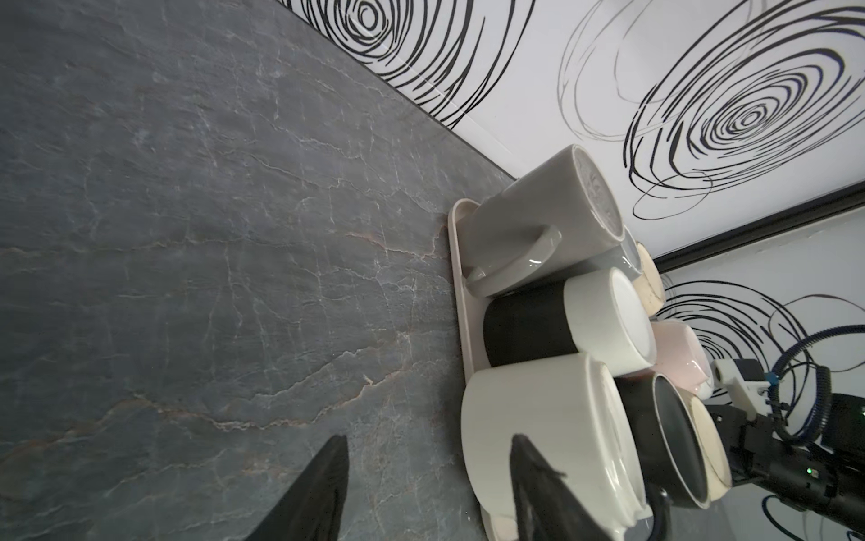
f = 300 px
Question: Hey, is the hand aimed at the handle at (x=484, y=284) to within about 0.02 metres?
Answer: no

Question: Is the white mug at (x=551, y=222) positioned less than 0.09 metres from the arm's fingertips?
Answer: no

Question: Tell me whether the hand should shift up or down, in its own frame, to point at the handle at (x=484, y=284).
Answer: down

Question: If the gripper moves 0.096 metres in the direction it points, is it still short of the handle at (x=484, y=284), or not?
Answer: yes

